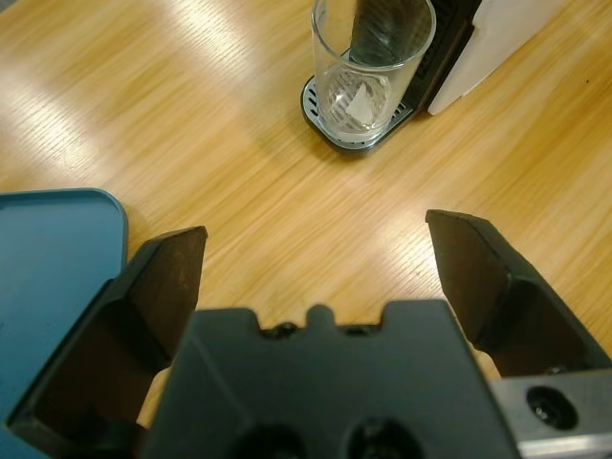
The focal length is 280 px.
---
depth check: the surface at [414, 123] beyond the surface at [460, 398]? yes
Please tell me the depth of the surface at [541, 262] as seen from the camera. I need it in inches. approximately 9.9 inches
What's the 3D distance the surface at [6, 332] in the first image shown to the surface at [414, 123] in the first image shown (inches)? approximately 16.2 inches
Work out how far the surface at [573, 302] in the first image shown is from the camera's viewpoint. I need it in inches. approximately 9.6 inches
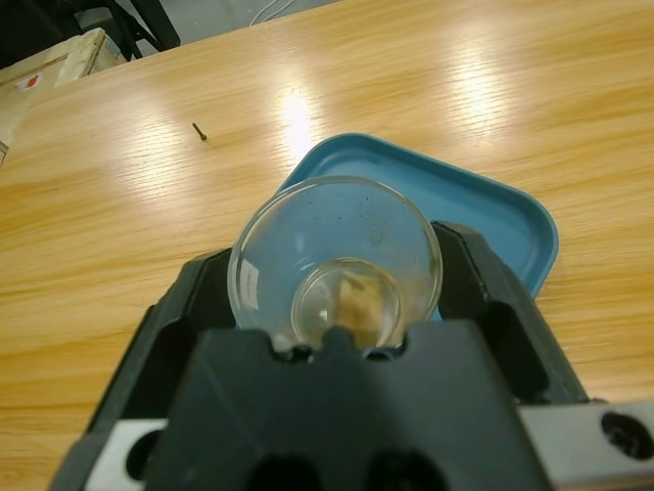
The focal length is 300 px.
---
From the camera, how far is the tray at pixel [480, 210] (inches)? approximately 7.5 inches
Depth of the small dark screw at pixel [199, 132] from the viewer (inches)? approximately 10.7 inches
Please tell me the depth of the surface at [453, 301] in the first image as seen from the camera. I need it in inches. approximately 3.9 inches
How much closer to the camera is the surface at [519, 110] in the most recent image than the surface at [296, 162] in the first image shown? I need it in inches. 1.9 inches
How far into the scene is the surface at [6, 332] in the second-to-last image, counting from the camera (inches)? approximately 9.2 inches
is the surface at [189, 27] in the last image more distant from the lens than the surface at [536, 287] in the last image yes
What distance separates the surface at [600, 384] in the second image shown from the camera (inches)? approximately 5.8 inches
